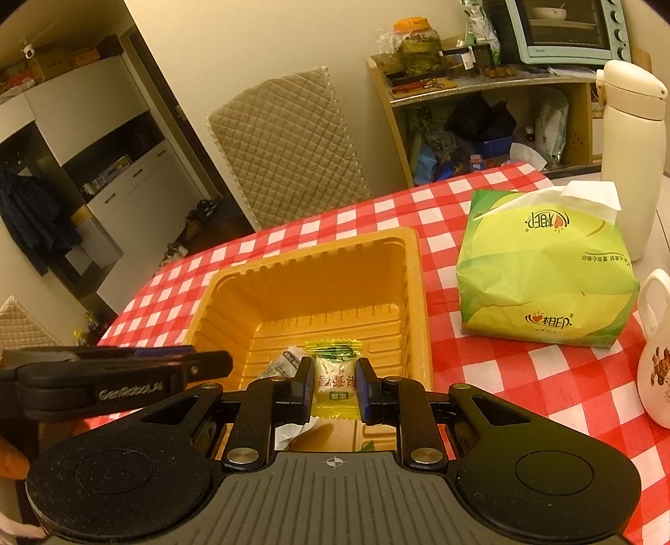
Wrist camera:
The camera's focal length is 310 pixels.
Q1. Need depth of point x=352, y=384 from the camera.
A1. ~125 mm

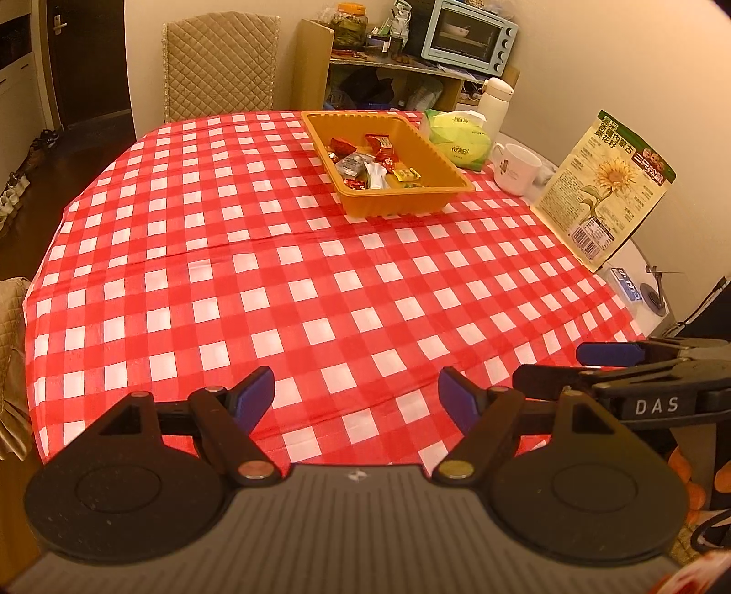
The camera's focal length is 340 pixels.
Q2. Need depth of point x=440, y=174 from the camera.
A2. ~507 mm

